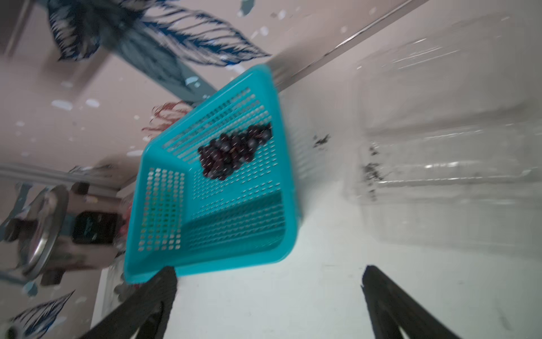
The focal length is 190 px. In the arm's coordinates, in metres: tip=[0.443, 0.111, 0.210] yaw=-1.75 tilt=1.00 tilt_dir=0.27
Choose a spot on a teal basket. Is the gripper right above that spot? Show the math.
Teal basket: at (206, 225)
Where the gripper would land: (354, 263)
Gap right in the image ≈ -0.288 m
Gap up in the image ≈ 0.059 m
Image right, in the arm's axes = (cos(yaw), sin(yaw)) = (cos(-1.75), sin(-1.75)) = (-0.178, -0.984)
Image up, in the arm's axes = (-sin(yaw), cos(yaw)) = (0.984, -0.178)
Move = gap right × image right + gap up × image up = -0.288 × (-0.178, -0.984) + 0.059 × (0.984, -0.178) = (0.109, 0.273) m
Goal = tip + move = (0.443, 0.111) + (0.109, 0.273) = (0.552, 0.384) m
Distance to move = √(0.109² + 0.273²) = 0.294 m
Lined up (within 0.02 m)? 0.294 ≥ 0.02, so no
